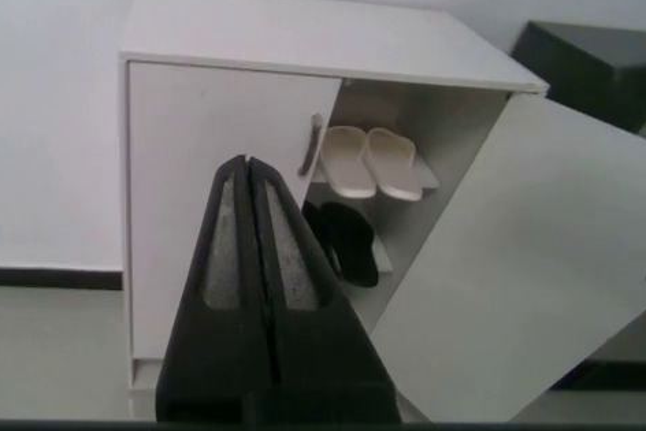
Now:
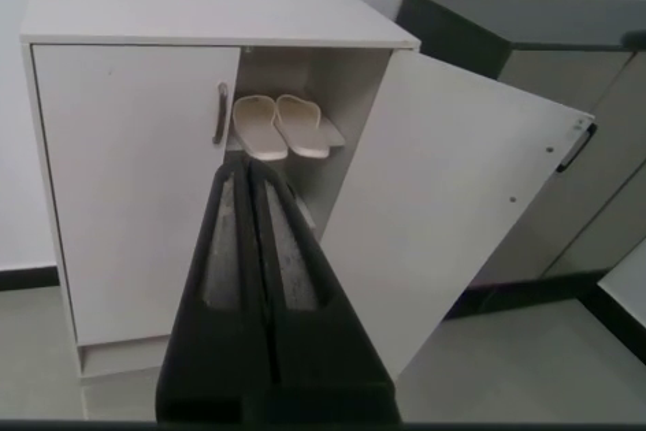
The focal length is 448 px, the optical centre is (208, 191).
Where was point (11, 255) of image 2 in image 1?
[80, 256]
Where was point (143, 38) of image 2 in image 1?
[240, 63]
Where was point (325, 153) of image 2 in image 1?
[417, 196]
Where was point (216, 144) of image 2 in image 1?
[302, 175]
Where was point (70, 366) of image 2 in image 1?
[122, 376]
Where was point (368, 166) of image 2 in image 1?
[466, 215]
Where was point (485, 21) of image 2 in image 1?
[627, 65]
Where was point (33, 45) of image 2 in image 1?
[130, 62]
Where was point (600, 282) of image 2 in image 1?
out of view
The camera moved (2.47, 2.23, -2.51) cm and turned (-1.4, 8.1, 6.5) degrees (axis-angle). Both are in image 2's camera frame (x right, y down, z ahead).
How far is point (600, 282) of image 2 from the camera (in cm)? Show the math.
Match in image 1: out of view, so can't triangulate
Depth ≈ 144.7 cm
